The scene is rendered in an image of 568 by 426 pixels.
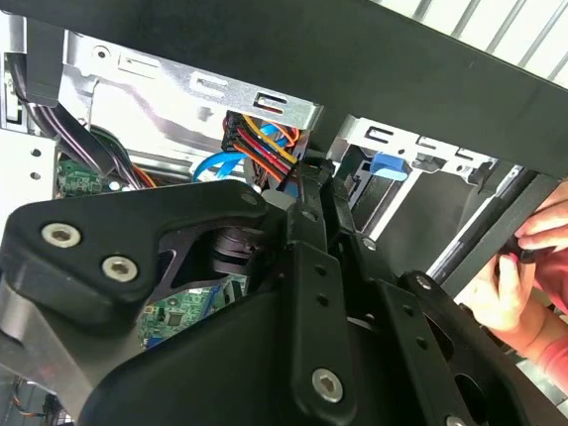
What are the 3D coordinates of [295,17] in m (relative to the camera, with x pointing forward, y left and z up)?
(0.119, -0.004, 0.060)

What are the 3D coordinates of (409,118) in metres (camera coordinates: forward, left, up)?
(0.150, -0.048, 0.036)

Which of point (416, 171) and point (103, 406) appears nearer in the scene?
point (103, 406)

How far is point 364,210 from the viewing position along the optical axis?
0.204m

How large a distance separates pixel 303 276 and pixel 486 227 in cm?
15.4

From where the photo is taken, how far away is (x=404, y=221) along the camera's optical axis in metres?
0.282

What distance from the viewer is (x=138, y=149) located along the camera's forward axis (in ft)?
1.059

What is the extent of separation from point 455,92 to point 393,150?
0.037m

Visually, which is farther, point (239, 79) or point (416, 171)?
point (416, 171)

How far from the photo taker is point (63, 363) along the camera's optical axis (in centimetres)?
6.6

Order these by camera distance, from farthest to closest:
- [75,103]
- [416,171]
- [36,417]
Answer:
[36,417] → [75,103] → [416,171]

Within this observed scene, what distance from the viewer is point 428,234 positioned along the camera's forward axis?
24.3cm

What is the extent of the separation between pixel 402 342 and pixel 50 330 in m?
0.068

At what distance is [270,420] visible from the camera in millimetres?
63

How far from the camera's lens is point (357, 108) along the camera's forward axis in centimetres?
14.3

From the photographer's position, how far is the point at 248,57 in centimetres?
12.4

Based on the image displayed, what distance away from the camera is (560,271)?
0.687 metres

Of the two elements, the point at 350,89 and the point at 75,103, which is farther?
the point at 75,103

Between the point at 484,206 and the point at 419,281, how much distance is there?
10.0 cm

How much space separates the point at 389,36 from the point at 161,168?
0.252 m

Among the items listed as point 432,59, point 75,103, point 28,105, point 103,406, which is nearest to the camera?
point 103,406

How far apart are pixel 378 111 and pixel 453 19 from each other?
22.6cm

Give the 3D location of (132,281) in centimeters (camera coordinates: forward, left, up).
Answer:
(7.2, 2.8, -1.3)
